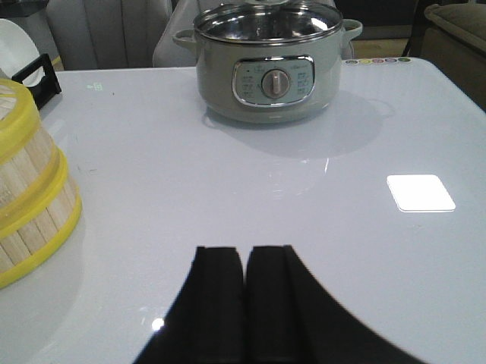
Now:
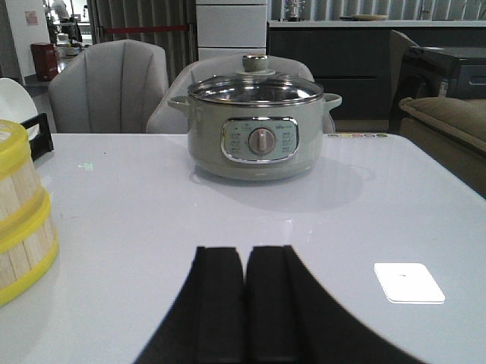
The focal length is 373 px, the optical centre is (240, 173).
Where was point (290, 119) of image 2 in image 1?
[306, 57]
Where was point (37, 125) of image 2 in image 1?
[41, 68]
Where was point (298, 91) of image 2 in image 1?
[314, 21]
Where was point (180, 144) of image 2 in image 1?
[190, 80]
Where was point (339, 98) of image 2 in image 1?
[359, 25]
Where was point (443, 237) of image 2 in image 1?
[461, 182]
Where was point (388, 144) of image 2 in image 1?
[410, 70]
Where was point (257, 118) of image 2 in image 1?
[270, 59]
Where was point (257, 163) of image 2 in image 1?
[271, 107]
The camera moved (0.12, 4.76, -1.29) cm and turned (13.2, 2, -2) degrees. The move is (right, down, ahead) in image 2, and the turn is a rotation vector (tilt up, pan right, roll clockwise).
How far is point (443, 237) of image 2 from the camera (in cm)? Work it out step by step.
In image 1: (461, 182)
Lens distortion: small
Corrected for the turn = (461, 182) rotated by (-13.2, -2, 2) degrees = (449, 277)
Parallax in y = 277 - 237 = 40 px
Pixels from centre = 277 - 173 = 104 px
Depth = (focal length * move down - pixels from centre * move ahead) / parallax = (373 * 4.76 - 104 * (-1.29)) / 40 = (1775.48 - (-134.16)) / 40 = 1909.64 / 40 = 47.7 cm
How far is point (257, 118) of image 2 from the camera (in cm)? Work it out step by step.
In image 1: (270, 59)
Lens distortion: small
Corrected for the turn = (270, 59) rotated by (-13.2, -2, 2) degrees = (258, 149)
Parallax in y = 149 - 118 = 31 px
Pixels from centre = 149 - 173 = -24 px
Depth = (focal length * move down - pixels from centre * move ahead) / parallax = (373 * 4.76 - (-24) * (-1.29)) / 31 = (1775.48 - 30.96) / 31 = 1744.52 / 31 = 56.3 cm
